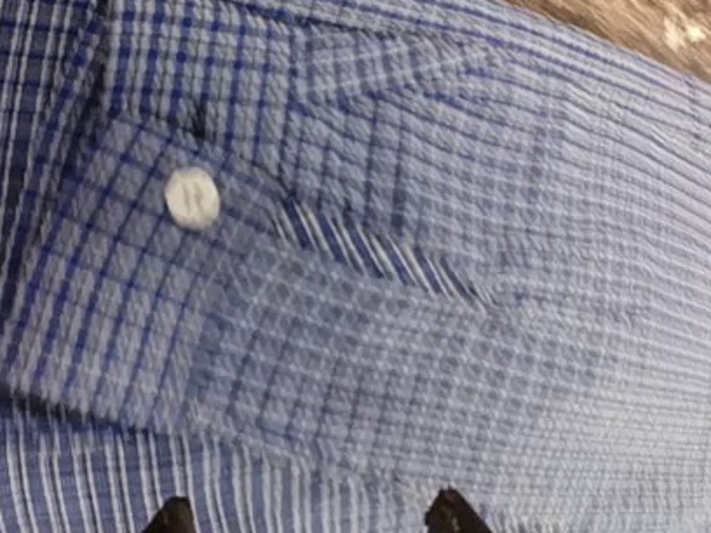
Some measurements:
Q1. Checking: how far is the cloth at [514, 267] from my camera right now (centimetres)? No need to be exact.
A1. 18

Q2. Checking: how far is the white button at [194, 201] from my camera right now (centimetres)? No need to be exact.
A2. 15

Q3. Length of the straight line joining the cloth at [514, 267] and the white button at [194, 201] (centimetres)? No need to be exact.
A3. 10

